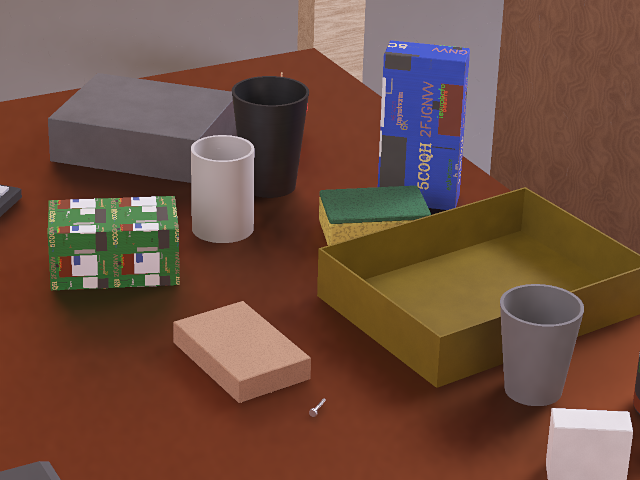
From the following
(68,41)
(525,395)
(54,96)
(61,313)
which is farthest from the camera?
(68,41)

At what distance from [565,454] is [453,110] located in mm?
503

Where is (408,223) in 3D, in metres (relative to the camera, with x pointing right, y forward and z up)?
(0.088, 1.662, 0.016)

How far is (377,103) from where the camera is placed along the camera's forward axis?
2057 mm

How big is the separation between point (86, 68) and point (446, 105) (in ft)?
7.416

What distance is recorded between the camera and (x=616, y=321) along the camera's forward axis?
63.13 inches

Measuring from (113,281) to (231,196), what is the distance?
0.157 m

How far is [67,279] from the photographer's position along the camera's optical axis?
1.627 m

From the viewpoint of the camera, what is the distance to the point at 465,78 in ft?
5.723

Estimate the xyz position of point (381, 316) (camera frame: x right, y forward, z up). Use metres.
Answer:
(0.057, 1.544, -0.071)

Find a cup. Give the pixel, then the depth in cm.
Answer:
[272, 129], 177.3 cm

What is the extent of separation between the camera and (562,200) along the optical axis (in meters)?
2.318

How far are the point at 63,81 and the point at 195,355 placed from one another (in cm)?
239.5

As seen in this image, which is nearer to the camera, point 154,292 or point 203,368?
point 203,368

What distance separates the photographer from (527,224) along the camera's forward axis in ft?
5.740

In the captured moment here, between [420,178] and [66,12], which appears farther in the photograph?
[66,12]

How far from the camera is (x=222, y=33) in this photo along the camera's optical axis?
410.9cm

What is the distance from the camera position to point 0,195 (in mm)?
1775
